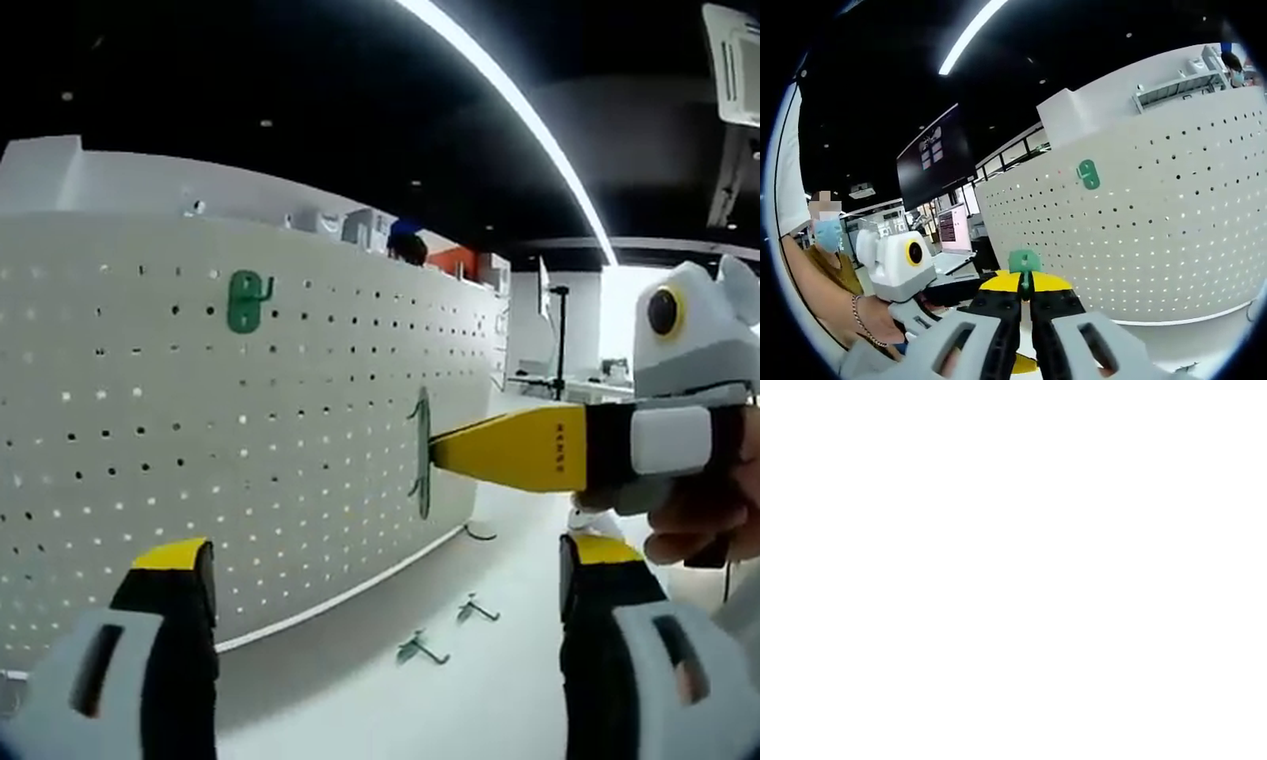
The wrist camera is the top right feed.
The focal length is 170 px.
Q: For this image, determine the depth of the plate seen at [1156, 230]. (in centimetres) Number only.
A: 17.4
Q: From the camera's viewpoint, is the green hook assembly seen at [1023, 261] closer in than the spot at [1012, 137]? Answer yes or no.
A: Yes
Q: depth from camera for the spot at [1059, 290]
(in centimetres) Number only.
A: 7.7
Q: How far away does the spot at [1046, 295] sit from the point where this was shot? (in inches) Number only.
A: 2.8
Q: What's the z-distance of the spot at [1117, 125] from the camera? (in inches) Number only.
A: 7.3
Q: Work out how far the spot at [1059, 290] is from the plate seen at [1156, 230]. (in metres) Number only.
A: 0.193
